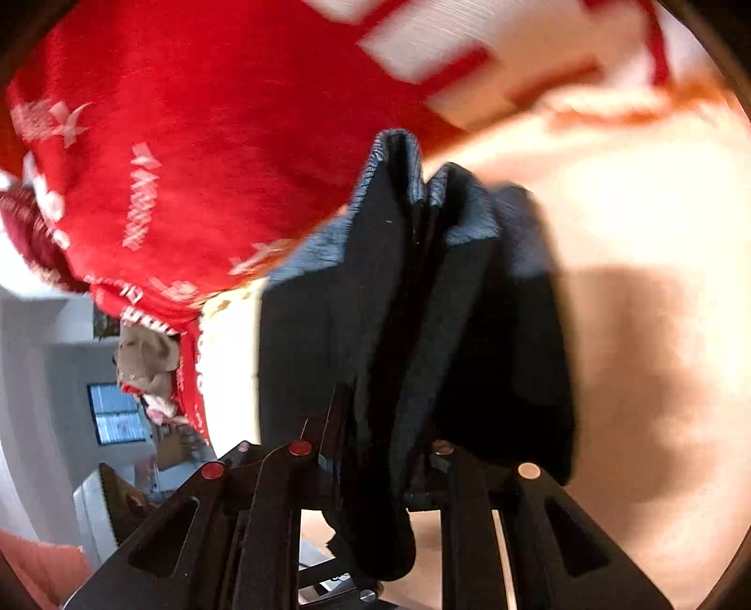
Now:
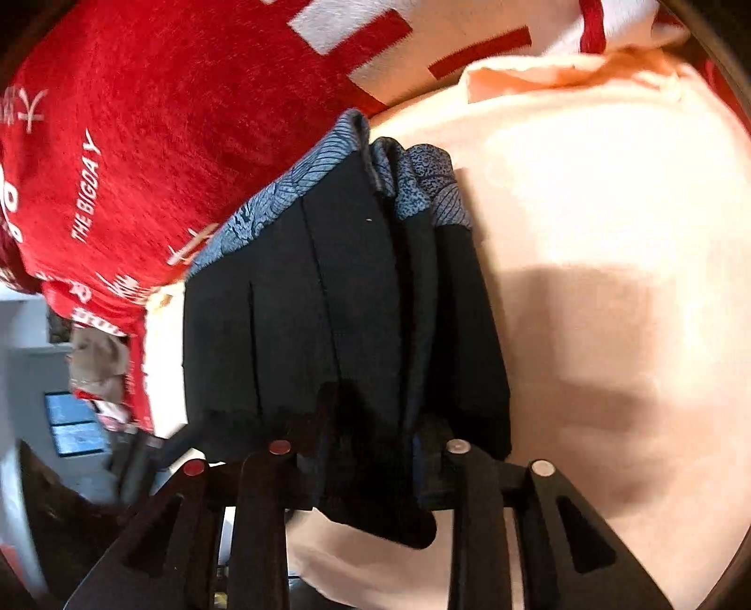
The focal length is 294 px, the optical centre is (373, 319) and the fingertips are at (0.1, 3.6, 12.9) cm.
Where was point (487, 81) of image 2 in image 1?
[563, 112]
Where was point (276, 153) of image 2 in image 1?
[351, 175]
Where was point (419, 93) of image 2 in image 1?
[497, 119]
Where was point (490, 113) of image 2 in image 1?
[565, 143]
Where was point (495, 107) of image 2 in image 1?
[570, 137]
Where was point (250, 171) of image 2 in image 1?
[321, 190]
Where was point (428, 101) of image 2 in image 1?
[505, 127]
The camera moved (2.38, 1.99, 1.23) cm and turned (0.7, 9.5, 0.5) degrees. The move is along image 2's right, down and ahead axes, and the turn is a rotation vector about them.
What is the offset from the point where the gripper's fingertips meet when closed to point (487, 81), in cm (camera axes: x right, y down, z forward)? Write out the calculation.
Same point in image 1: (563, 112)
Lens distortion: too large to triangulate
Depth by eye: about 13.0 cm
Right of the camera: about 7.3 cm
Down from the camera: about -15.3 cm
From the fingertips = (right, down, depth) - fingertips = (7.3, -15.3, 13.0) - (0.1, 3.6, 12.9) = (7.2, -18.9, 0.1) cm
Would closing now pinch that exact spot? no
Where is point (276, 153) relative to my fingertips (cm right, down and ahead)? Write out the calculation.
Same point in image 1: (351, 175)
Lens distortion: too large to triangulate
Depth by eye: about 20.4 cm
Right of the camera: about -8.0 cm
Down from the camera: about -13.7 cm
From the fingertips = (right, down, depth) - fingertips = (-8.0, -13.7, 20.4) - (0.1, 3.6, 12.9) = (-8.1, -17.3, 7.5) cm
Would closing now pinch that exact spot? no
